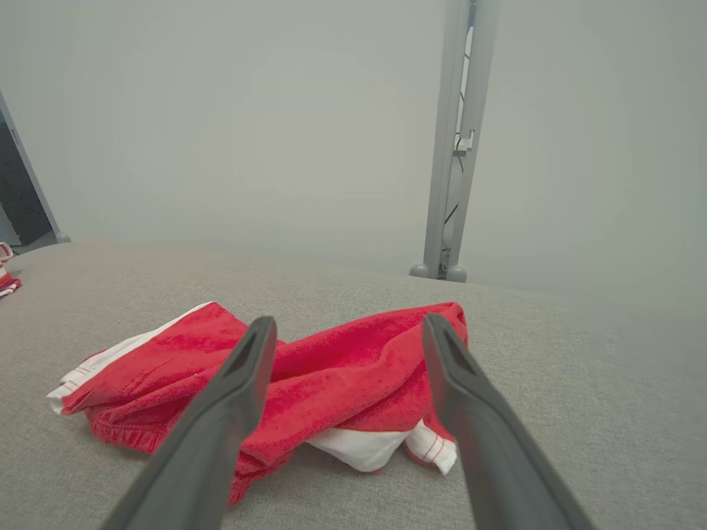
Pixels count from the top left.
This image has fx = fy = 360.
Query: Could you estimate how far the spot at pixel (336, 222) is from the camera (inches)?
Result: approximately 30.4 inches
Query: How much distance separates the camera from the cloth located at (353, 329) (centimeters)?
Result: approximately 23.8 centimeters
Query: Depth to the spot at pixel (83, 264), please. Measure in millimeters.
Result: approximately 509 millimeters
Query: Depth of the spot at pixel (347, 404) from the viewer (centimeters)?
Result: approximately 19.4 centimeters
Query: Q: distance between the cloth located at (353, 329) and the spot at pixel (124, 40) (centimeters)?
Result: approximately 79.8 centimeters
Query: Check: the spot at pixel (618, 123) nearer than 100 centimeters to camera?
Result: yes
